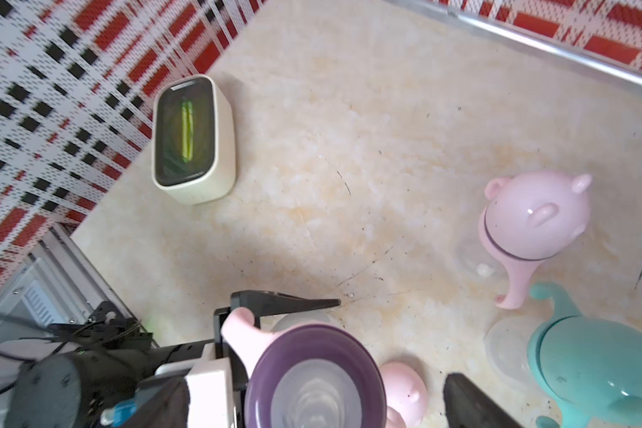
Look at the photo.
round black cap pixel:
No round black cap visible.
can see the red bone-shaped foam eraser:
No.
